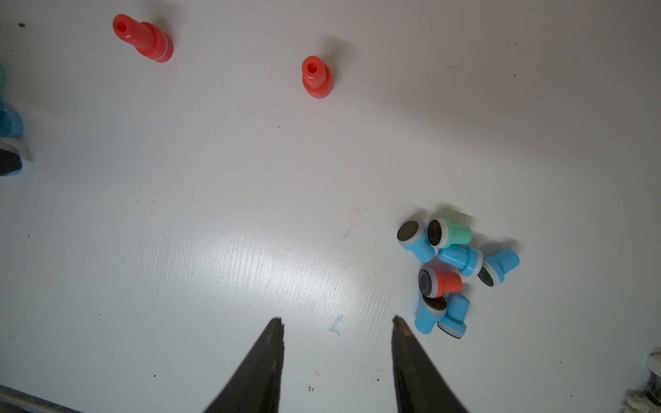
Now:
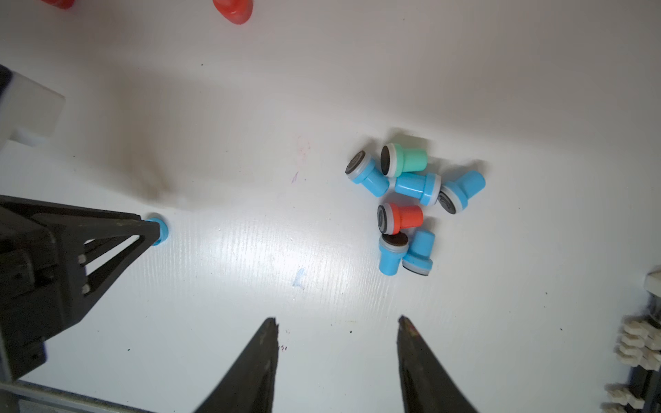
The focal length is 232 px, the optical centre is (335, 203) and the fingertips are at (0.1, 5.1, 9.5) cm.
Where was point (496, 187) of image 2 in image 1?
[528, 264]
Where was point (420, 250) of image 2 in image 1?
[456, 314]
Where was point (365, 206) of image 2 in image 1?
[407, 267]
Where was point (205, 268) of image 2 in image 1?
[246, 306]
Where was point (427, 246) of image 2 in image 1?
[462, 312]
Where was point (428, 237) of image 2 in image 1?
[463, 303]
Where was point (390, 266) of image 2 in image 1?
[425, 325]
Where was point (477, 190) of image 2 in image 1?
[512, 267]
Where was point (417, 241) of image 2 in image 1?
[453, 305]
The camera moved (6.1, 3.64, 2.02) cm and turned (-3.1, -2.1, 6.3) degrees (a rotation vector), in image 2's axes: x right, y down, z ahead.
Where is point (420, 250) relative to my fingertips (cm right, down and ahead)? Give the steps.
Same point in image 1: (456, 314)
Lens distortion: small
Without the rotation = (456, 314) rotated by (3.1, 2.1, -6.3) degrees = (475, 287)
Disparity in x = 475 - 420 = 55 px
Pixels from centre = 475 - 335 = 140 px
Depth = (focal length × move right - pixels from centre × move ahead) / disparity = (232 × 6.1 - 140 × 2.02) / 55 = (1415.2 - 282.8) / 55 = 1132.4 / 55 = 20.6 cm
Right of the camera ≈ 7.7 cm
Down from the camera ≈ 4.0 cm
From the fingertips = (right, down, depth) - fingertips = (7.7, 4.0, 20.6) - (0.1, 5.1, 9.5) = (7.6, -1.1, 11.1) cm
Between the fingers? no
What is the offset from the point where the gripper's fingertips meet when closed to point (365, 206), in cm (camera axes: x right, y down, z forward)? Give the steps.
Same point in image 1: (407, 267)
Lens distortion: small
Without the rotation = (407, 267) rotated by (3.1, 2.1, -6.3) degrees = (421, 246)
Disparity in x = 421 - 365 = 56 px
Pixels from centre = 421 - 335 = 86 px
Depth = (focal length × move right - pixels from centre × move ahead) / disparity = (232 × 6.1 - 86 × 2.02) / 56 = (1415.2 - 173.72) / 56 = 1241.48 / 56 = 22.2 cm
Right of the camera = (x - centre x) × depth / focal length = (365 - 335) × 22.2 / 232 = 2.9 cm
Down from the camera = (y - centre y) × depth / focal length = (206 - 203) × 22.2 / 232 = 0.3 cm
From the fingertips = (right, down, depth) - fingertips = (2.9, 0.3, 22.2) - (0.1, 5.1, 9.5) = (2.8, -4.8, 12.7) cm
Between the fingers? no
